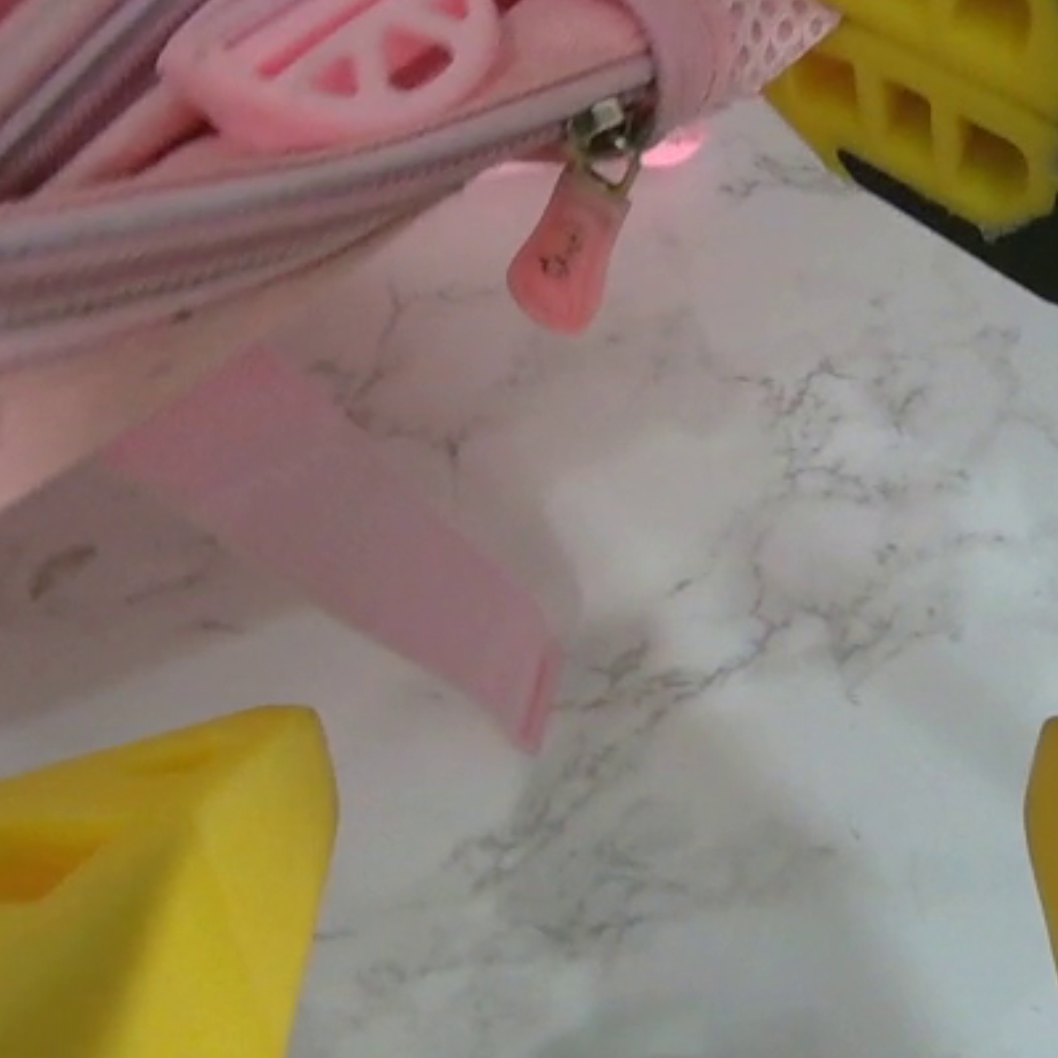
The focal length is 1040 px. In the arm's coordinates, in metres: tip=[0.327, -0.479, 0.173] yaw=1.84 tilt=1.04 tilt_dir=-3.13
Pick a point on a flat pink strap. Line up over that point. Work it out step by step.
Flat pink strap: at (359, 542)
Going straight down, the gripper lands at: (391, 873)
Error right in the image ≈ -0.018 m
Error up in the image ≈ 0.071 m
Image right, in the arm's axes = (cos(yaw), sin(yaw)) = (cos(1.84), sin(1.84)) = (-0.266, 0.964)
Image up, in the arm's axes = (-sin(yaw), cos(yaw)) = (-0.964, -0.266)
Move = error right × image right + error up × image up = -0.018 × (-0.266, 0.964) + 0.071 × (-0.964, -0.266) = (-0.064, -0.036) m
Target = tip + move = (0.327, -0.479) + (-0.064, -0.036) = (0.263, -0.515) m
Distance to move = √((-0.064)² + (-0.036)²) = 0.073 m
Lined up before moving (within 0.02 m)? 0.073 ≥ 0.02, so no
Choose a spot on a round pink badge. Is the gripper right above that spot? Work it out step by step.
Round pink badge: at (332, 38)
Going straight down, the gripper lands at: (391, 873)
Error right in the image ≈ -0.042 m
Error up in the image ≈ 0.065 m
Image right, in the arm's axes = (cos(yaw), sin(yaw)) = (cos(1.84), sin(1.84)) = (-0.266, 0.964)
Image up, in the arm's axes = (-sin(yaw), cos(yaw)) = (-0.964, -0.266)
Move = error right × image right + error up × image up = -0.042 × (-0.266, 0.964) + 0.065 × (-0.964, -0.266) = (-0.051, -0.058) m
Target = tip + move = (0.327, -0.479) + (-0.051, -0.058) = (0.276, -0.537) m
Distance to move = √((-0.051)² + (-0.058)²) = 0.077 m
Lined up (within 0.02 m)? 0.077 ≥ 0.02, so no
